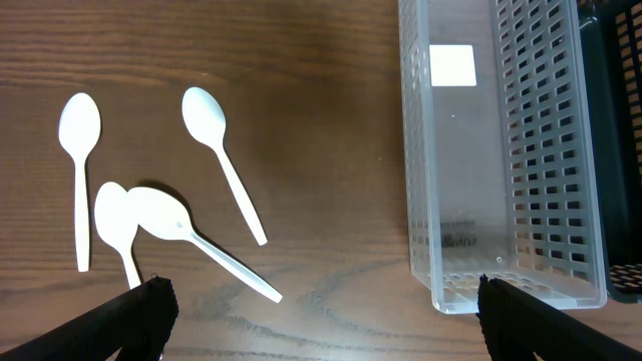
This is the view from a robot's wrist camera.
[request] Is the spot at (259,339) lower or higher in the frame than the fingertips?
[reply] Lower.
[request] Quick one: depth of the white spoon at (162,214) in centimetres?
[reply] 30.0 centimetres.
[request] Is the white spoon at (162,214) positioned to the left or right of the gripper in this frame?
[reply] Left.
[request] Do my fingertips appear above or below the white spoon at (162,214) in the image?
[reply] Below.
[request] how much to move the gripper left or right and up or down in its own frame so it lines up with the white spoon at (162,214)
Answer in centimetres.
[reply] Left by 14.9 centimetres / down by 8.8 centimetres.
